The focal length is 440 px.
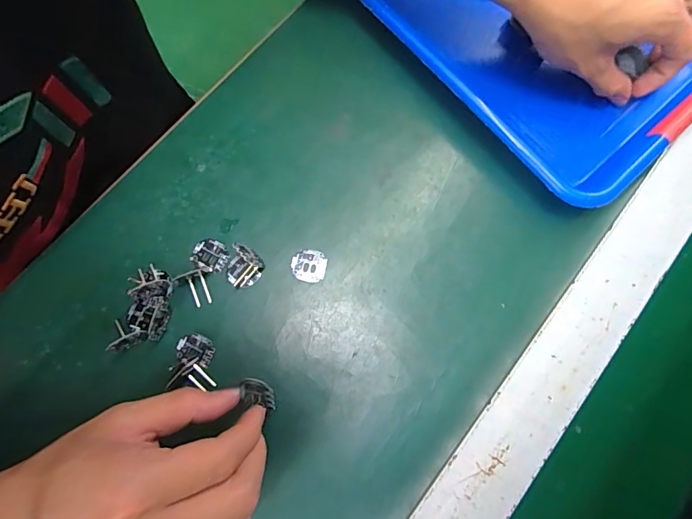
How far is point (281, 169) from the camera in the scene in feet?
1.066

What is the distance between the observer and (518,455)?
288mm

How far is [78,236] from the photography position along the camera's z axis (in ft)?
1.017

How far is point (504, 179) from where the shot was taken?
33.2 cm

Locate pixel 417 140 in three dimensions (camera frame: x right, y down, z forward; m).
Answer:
(0.054, -0.091, 0.335)

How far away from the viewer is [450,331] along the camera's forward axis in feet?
0.996

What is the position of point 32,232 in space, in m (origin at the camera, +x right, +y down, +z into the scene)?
(-0.200, -0.017, 0.281)

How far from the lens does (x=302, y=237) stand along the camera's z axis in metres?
0.313

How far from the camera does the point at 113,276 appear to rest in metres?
0.301

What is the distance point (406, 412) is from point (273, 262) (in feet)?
0.443

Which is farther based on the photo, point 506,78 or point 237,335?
point 506,78

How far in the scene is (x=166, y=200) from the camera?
315 mm

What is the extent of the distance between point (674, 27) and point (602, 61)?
41 millimetres

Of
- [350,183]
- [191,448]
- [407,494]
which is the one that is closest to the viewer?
[191,448]

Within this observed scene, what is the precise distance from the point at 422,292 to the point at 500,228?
77 millimetres

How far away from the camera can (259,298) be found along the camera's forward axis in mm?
303

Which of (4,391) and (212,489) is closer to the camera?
(212,489)

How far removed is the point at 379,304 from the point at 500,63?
0.723 feet

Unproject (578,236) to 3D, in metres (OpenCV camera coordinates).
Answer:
(0.170, -0.017, 0.322)

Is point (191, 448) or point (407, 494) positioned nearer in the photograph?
point (191, 448)

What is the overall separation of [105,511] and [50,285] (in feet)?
0.586

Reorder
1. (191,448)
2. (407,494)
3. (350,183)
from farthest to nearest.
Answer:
(350,183) → (407,494) → (191,448)

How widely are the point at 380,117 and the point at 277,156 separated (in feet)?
0.278
